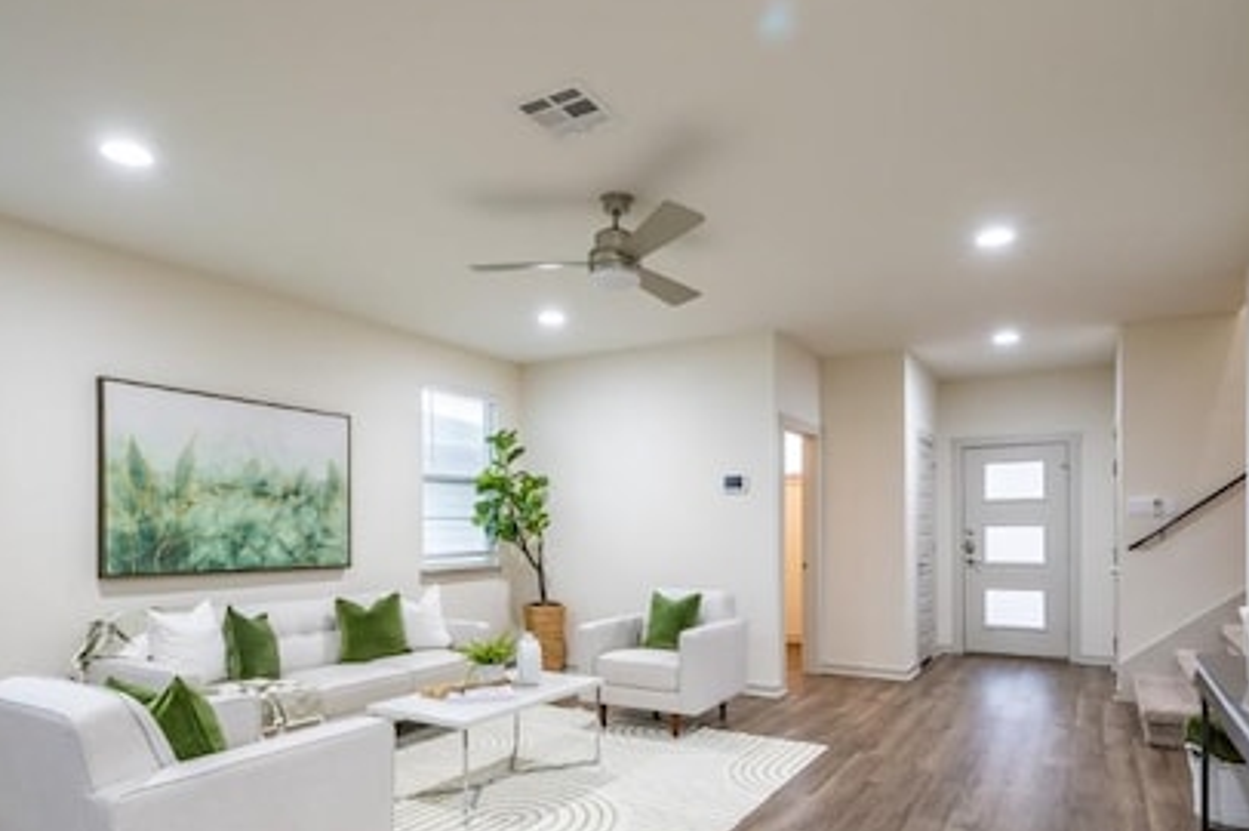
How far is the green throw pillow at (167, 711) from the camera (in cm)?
233.4
